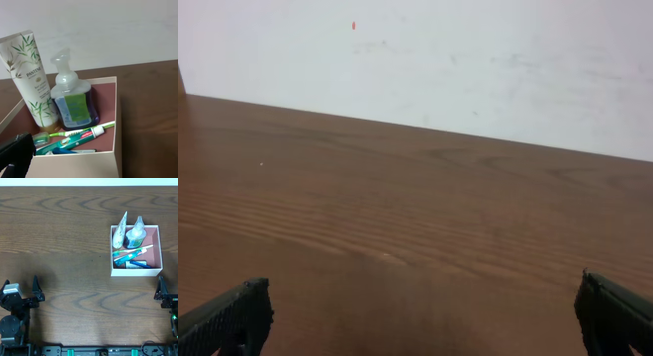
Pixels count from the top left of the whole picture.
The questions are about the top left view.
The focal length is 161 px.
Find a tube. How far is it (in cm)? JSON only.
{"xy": [28, 74], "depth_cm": 28.0}
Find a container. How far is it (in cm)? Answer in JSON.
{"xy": [117, 113], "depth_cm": 25.7}
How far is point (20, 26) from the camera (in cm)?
55.6
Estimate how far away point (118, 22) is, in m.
0.534
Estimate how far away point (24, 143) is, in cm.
8.9
